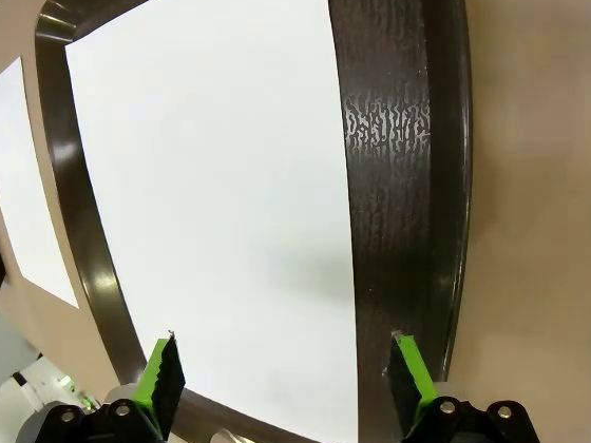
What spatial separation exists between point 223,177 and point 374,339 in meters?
0.11

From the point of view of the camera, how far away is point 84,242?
0.917ft

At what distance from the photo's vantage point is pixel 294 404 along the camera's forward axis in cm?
23.4

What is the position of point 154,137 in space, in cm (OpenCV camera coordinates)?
(-8.4, -5.1, 21.5)

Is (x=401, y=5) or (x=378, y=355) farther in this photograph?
(x=378, y=355)

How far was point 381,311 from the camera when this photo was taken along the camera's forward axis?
0.577ft

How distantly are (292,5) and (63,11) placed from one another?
18.5cm

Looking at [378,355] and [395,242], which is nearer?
[395,242]

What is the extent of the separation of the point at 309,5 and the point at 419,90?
0.06 metres

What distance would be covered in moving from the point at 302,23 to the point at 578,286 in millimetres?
161

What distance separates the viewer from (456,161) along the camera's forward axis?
13.4 cm

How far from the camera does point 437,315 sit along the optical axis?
0.16 m

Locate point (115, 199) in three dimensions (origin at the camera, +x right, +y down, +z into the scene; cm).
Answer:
(-13.2, -1.6, 25.8)

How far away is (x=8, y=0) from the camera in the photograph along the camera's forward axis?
280 mm

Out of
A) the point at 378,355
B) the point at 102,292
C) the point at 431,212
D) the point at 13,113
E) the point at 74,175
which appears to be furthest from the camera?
the point at 13,113

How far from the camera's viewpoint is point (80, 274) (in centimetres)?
28.3

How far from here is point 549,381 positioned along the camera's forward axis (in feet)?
0.47

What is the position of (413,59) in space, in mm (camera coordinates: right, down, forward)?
(45, -61, 131)

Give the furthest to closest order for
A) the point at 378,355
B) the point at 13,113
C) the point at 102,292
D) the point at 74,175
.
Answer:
the point at 13,113
the point at 102,292
the point at 74,175
the point at 378,355

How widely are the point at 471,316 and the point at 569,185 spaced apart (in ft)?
0.24

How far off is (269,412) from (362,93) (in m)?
0.22

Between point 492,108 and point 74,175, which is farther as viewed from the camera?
point 74,175

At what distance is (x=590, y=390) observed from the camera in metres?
0.13
